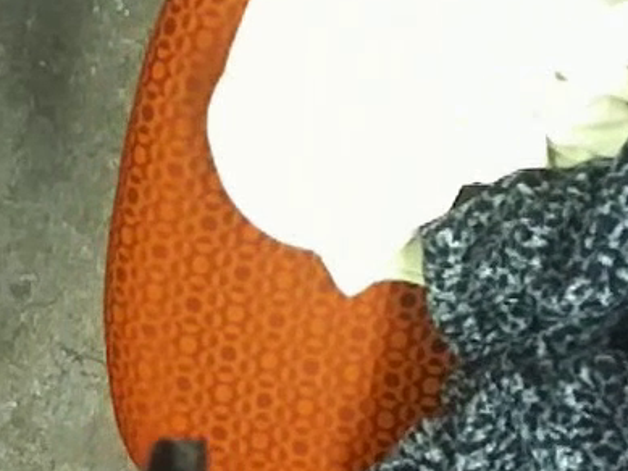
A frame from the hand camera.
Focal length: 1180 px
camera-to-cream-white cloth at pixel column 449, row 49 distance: 69 centimeters
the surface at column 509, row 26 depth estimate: 67 centimeters
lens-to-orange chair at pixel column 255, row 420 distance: 86 centimeters
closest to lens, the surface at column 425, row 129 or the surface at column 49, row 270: The surface at column 425, row 129
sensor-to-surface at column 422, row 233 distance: 78 centimeters
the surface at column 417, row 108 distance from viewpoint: 71 centimeters
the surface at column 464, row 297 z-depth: 76 centimeters
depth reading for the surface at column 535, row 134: 71 centimeters
